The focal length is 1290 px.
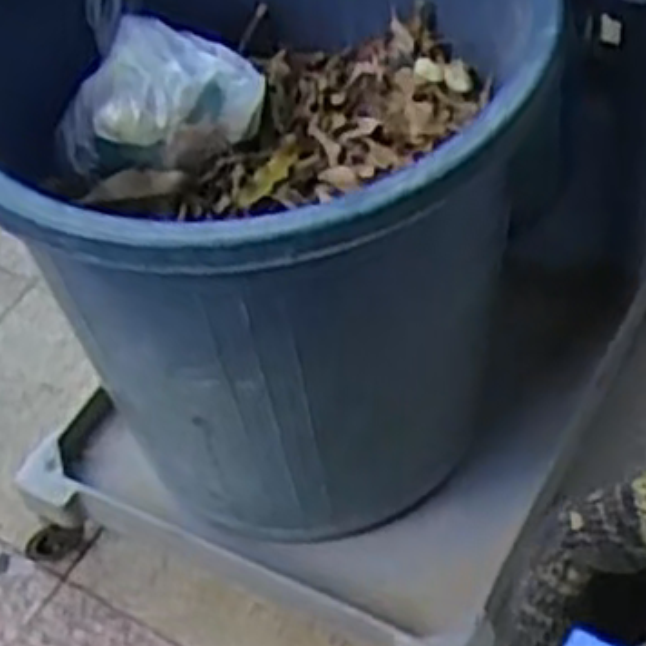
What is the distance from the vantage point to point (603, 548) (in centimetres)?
39.0

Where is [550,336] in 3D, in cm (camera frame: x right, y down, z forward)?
(24.2, 1.4, 136.4)

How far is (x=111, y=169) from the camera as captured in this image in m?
1.052

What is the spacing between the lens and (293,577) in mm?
1179

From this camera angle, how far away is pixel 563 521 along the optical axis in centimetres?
39.3

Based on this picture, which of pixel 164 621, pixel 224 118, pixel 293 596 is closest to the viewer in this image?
pixel 224 118

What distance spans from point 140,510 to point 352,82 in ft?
1.507

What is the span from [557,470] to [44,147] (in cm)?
58.7

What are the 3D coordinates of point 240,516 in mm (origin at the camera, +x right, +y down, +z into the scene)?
(-77, 181, 1204)

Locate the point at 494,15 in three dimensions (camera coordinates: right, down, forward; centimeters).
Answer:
(13.7, -24.6, 102.6)

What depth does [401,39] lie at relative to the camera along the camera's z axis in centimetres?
114.4

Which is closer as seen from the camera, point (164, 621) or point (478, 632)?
point (478, 632)

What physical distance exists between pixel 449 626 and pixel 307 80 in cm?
49.5

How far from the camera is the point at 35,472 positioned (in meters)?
1.239

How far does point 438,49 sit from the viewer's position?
1107 millimetres

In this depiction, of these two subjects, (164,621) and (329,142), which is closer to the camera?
(329,142)

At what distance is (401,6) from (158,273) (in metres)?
0.420

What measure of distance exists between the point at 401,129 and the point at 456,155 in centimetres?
24.5

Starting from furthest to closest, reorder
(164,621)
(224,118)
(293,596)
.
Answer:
(164,621), (293,596), (224,118)

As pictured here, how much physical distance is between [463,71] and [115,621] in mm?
650

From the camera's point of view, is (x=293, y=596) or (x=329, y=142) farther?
(x=293, y=596)

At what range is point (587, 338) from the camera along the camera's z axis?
1.394 m

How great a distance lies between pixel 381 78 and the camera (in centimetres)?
110.2
